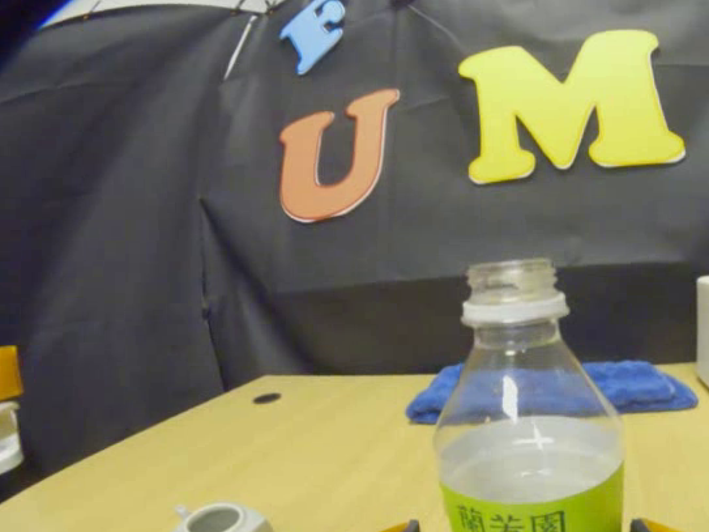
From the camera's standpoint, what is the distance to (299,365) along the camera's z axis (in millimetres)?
975

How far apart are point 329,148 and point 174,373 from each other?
2.473ft

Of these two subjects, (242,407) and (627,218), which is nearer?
(627,218)

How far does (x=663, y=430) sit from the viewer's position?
12.06 inches

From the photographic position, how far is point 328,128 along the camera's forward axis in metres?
0.96

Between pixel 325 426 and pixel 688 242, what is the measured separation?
0.60 m

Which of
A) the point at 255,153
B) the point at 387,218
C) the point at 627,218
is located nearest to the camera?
the point at 627,218

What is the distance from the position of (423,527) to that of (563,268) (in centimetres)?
48.1

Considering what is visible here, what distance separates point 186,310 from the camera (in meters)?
1.13

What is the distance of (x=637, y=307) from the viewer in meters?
0.51

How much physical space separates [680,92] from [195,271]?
1.21m

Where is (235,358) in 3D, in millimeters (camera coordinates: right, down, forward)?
(-336, 256, 1090)

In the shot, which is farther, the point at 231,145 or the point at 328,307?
the point at 231,145

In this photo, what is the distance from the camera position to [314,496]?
345mm

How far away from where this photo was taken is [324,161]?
3.141 feet

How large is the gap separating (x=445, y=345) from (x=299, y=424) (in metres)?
0.31

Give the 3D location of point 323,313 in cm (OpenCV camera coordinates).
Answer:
(-6.9, 11.1, 91.3)

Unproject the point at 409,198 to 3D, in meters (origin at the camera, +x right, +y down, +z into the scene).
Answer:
(0.096, -0.145, 0.786)

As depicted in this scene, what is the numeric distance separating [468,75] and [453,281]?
0.45 meters

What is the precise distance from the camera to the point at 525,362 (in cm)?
11.1

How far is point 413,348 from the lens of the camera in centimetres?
76.5

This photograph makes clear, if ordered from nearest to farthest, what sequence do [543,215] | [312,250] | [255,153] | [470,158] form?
[543,215]
[470,158]
[312,250]
[255,153]

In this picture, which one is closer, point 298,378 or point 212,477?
point 212,477
